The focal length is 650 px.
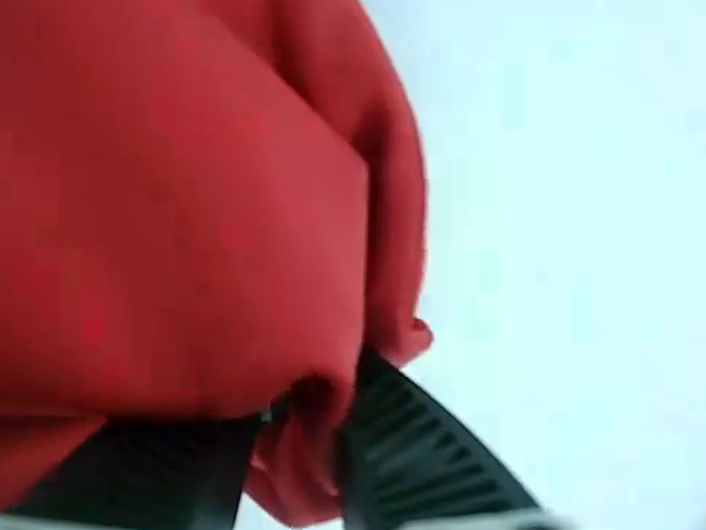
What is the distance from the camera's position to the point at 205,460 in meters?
0.095

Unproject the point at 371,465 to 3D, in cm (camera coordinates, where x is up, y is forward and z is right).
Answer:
(-2.8, 9.4, 0.3)

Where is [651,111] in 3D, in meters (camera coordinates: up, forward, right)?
(0.028, 0.120, 0.054)

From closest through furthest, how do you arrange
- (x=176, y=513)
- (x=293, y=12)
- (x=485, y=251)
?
(x=176, y=513)
(x=293, y=12)
(x=485, y=251)

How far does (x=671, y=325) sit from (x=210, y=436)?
0.092 m

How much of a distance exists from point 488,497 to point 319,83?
0.068 metres

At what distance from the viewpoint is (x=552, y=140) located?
0.396 ft

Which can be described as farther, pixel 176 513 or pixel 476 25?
pixel 476 25

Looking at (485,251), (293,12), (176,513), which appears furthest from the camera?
(485,251)

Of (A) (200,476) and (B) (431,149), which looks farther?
(B) (431,149)

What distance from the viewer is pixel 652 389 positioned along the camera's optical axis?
13.6cm

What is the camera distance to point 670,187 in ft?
0.409

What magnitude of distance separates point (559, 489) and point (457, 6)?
10.0 cm

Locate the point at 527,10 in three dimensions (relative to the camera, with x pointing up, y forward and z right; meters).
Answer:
(0.044, 0.114, 0.030)

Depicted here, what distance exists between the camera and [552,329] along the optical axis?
0.131 metres

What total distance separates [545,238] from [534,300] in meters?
0.013

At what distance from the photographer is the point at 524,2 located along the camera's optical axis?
114 mm

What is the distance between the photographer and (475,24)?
0.114 meters

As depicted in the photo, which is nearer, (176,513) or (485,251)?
(176,513)

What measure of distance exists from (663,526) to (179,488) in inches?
4.32

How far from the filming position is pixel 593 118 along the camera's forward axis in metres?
0.120

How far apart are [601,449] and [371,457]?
0.219 feet

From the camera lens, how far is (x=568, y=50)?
4.58 inches
